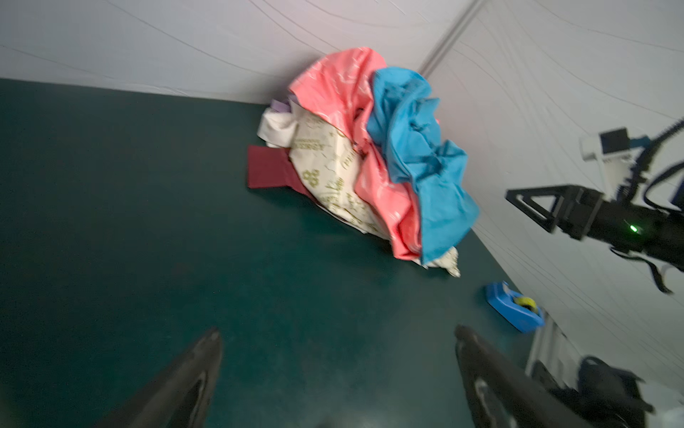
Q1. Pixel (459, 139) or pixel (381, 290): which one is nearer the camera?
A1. pixel (381, 290)

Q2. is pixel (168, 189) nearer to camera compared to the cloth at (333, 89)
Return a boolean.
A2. true

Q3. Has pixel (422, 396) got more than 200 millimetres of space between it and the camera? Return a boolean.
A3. true

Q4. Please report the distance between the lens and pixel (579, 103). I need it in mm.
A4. 544

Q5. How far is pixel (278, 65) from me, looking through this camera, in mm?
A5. 475

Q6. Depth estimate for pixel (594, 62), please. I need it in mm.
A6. 516

